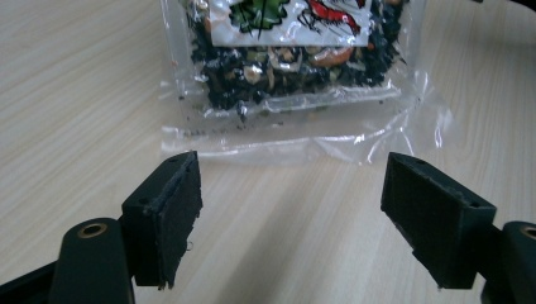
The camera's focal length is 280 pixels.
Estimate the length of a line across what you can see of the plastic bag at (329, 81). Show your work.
True span ~ 22.9 cm
Edges: (163, 81), (427, 81)
Span in pixels = 427 - 163 = 264 px
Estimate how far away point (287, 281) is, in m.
0.145
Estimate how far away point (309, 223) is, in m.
0.164
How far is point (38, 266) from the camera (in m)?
0.135
